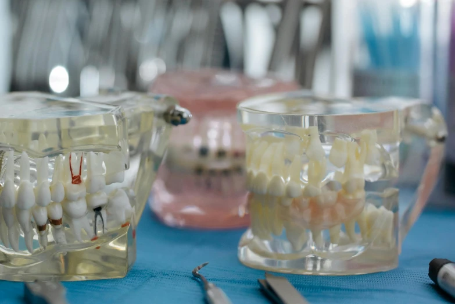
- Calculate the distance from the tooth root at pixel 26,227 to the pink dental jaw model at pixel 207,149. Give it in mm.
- 109 millimeters.
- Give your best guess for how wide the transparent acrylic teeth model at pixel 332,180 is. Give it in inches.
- 2.9 inches.
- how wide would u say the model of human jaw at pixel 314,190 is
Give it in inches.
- 2.1 inches.
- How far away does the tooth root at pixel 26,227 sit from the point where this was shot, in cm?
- 26.8 centimeters.
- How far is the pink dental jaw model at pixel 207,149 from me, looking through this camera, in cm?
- 35.6 centimeters.
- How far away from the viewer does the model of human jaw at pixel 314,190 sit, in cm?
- 27.9 centimeters.
